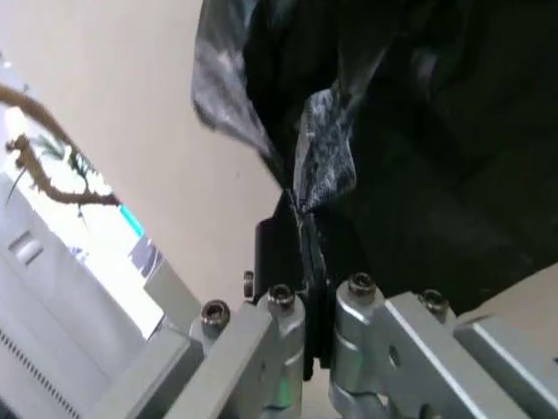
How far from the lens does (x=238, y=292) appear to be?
0.64 metres

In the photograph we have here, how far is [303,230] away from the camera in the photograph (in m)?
0.12

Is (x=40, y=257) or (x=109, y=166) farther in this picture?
(x=40, y=257)

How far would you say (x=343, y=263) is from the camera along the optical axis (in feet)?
0.35

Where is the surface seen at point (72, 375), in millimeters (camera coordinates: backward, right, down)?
(-1019, -678, 409)

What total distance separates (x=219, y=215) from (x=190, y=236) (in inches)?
3.59

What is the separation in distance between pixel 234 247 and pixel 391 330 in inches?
20.91

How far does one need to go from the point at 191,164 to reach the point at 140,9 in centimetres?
19.5

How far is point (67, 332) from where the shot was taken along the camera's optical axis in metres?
1.05

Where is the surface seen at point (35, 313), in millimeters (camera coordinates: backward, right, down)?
(-1005, -795, 254)

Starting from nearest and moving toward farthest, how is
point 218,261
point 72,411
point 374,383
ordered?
point 374,383 → point 218,261 → point 72,411

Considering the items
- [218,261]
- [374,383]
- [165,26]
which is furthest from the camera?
[218,261]

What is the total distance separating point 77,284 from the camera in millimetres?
1114

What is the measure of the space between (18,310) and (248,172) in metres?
0.95

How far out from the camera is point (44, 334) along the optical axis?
100.4 cm

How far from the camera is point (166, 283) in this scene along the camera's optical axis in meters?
0.98

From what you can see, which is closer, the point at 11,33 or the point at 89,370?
the point at 11,33

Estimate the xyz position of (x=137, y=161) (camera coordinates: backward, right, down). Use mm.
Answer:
(-599, -268, -68)

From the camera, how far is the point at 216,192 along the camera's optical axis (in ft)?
1.84

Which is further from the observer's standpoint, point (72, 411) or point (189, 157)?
point (72, 411)

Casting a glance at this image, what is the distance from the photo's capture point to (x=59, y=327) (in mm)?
1036

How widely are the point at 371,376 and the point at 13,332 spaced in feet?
4.06

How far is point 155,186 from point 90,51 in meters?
0.21
